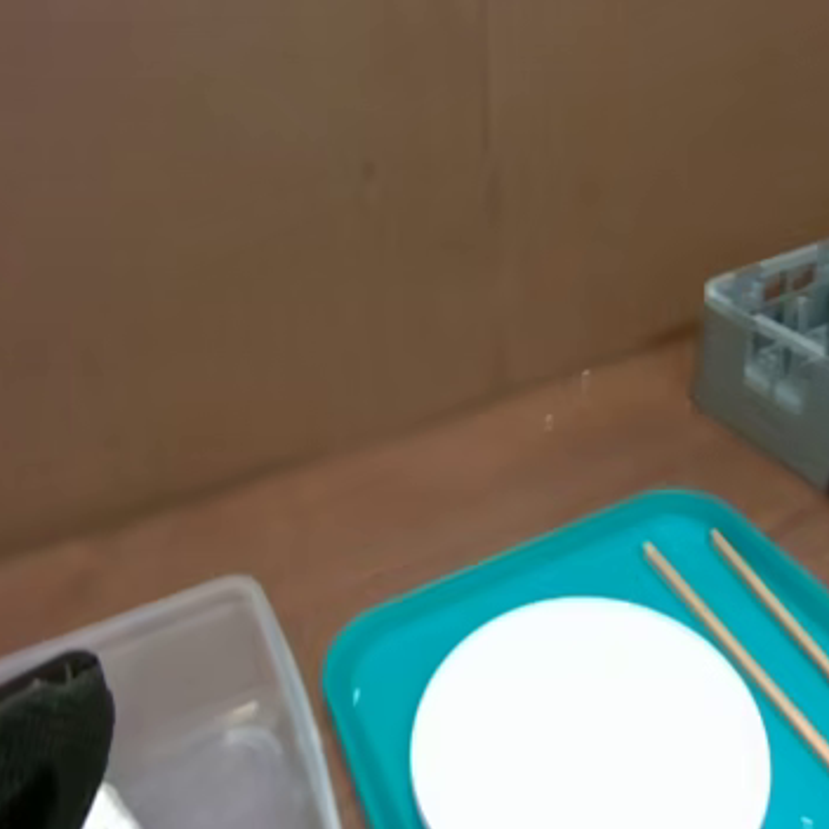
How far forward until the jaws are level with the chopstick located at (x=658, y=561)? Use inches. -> Roughly 14.0 in
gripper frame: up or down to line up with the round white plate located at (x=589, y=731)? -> Down
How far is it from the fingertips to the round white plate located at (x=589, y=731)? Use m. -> Roughly 0.363 m
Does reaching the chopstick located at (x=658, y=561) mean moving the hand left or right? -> Right
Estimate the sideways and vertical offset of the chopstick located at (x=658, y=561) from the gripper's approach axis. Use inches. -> Right by 4.8 in / down by 9.4 in
